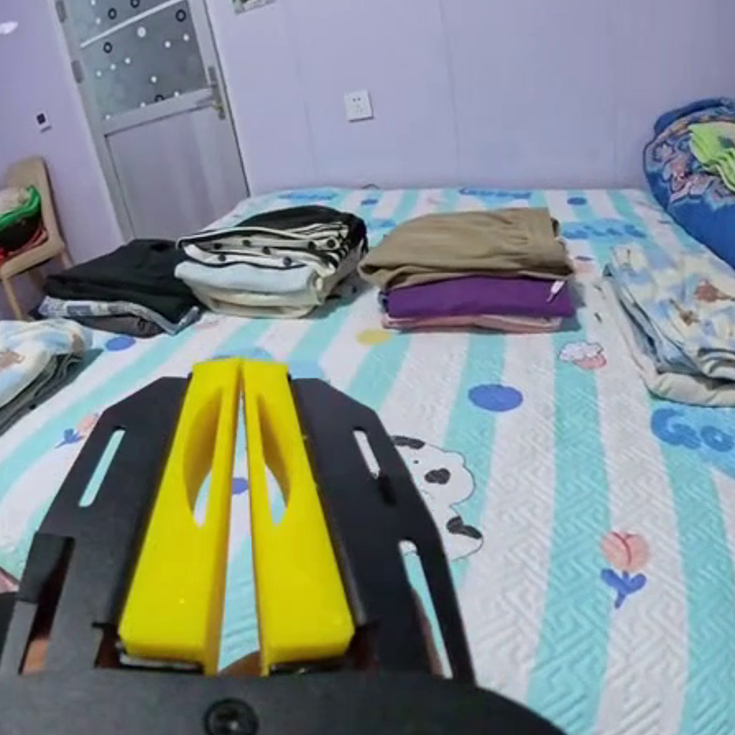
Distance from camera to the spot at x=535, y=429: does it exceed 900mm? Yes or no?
no
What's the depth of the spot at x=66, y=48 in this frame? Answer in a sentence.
It's about 1620mm away.
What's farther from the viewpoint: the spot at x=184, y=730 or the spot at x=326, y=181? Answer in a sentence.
The spot at x=326, y=181 is more distant.
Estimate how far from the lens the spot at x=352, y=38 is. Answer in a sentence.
Its depth is about 1427mm.
